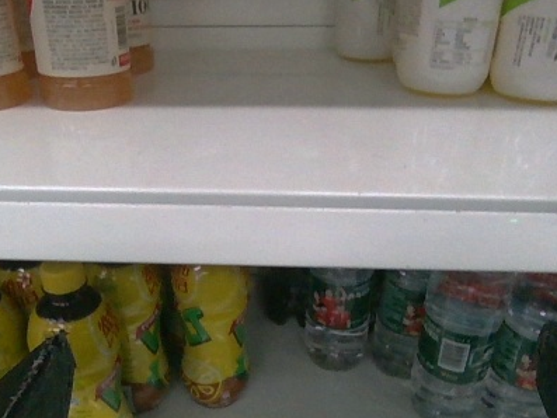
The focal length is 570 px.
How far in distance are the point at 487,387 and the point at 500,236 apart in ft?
1.00

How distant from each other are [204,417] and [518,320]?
0.963 ft

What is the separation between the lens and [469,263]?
10.65 inches

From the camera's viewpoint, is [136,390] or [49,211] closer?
[49,211]

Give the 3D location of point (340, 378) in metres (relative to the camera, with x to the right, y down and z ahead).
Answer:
(0.062, 0.175, 0.578)

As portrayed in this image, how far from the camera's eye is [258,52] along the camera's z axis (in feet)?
1.79

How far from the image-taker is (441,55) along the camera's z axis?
0.40 m

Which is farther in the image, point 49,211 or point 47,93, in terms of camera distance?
point 47,93

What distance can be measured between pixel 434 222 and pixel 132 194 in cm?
14.3

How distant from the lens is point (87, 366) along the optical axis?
394 mm

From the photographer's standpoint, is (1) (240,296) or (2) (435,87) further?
(1) (240,296)

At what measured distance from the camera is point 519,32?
38.7 cm

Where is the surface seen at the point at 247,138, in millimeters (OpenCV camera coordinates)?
(-19, -42, 335)

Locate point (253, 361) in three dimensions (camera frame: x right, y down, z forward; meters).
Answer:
(-0.028, 0.163, 0.594)

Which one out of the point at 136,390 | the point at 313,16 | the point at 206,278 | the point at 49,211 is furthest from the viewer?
the point at 313,16

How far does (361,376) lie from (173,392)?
19.2 cm

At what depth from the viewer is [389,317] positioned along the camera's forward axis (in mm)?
550

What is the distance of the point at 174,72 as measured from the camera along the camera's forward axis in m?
0.48

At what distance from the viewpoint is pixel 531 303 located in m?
0.46

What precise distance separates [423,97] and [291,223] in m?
0.20

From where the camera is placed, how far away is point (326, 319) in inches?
21.69

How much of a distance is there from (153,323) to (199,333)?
0.04 meters

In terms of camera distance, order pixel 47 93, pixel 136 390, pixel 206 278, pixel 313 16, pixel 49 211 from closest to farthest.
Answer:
1. pixel 49 211
2. pixel 47 93
3. pixel 206 278
4. pixel 136 390
5. pixel 313 16
